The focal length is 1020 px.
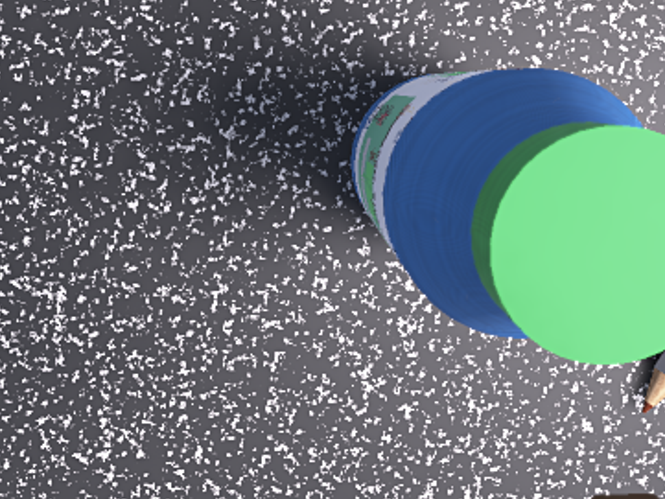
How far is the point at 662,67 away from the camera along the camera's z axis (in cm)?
26.6

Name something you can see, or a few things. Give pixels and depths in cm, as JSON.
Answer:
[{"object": "bottle", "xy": [549, 216], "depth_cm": 12.6}]

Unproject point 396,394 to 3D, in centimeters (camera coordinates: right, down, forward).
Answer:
(1.7, 4.0, 27.6)

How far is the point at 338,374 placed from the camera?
0.275 m

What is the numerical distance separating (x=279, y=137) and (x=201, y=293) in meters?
0.046

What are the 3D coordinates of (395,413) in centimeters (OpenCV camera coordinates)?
(1.7, 4.5, 27.7)

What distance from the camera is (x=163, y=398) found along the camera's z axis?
0.897 ft

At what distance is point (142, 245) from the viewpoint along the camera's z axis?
0.874 feet

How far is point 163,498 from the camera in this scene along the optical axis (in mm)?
278

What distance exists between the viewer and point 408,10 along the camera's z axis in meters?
0.260

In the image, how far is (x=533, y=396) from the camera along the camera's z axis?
27.8cm

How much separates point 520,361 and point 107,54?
0.136 m

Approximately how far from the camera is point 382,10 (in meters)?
0.260
